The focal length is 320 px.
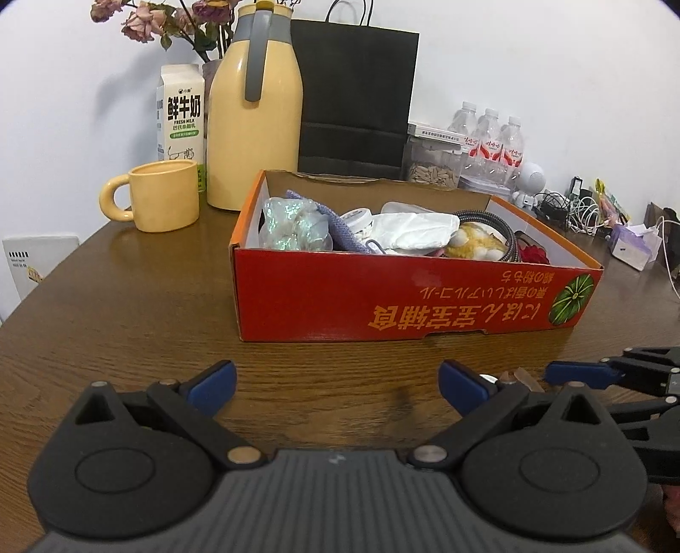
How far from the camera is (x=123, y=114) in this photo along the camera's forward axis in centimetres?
52.4

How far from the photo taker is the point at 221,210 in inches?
16.81

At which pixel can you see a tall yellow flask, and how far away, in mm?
(254,111), 355 mm

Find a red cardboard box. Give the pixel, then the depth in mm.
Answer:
[404, 297], 201 mm

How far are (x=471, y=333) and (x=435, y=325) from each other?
0.045m

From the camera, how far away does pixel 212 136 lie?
38.4 cm

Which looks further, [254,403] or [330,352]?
[330,352]

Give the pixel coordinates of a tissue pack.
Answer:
(635, 249)

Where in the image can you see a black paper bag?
(355, 98)

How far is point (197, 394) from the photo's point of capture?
0.331ft

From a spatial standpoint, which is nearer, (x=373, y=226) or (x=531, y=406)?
(x=531, y=406)

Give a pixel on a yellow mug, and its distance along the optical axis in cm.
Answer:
[163, 196], 32.8 cm

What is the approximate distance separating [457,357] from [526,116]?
2.337 feet

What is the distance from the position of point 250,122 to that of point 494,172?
536 millimetres

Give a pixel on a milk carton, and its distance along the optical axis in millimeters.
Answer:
(181, 114), 413 millimeters

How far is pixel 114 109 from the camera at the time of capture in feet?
1.680

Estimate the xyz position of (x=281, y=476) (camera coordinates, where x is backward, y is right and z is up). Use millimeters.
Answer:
(-53, -11, -37)

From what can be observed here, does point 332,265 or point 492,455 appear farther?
point 332,265

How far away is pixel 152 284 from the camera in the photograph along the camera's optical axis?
9.97 inches

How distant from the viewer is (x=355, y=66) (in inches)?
17.97

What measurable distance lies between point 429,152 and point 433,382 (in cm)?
45.9

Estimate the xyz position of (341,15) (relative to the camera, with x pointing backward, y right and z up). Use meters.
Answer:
(-0.476, 0.007, 0.547)

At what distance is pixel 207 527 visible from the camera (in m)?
0.037
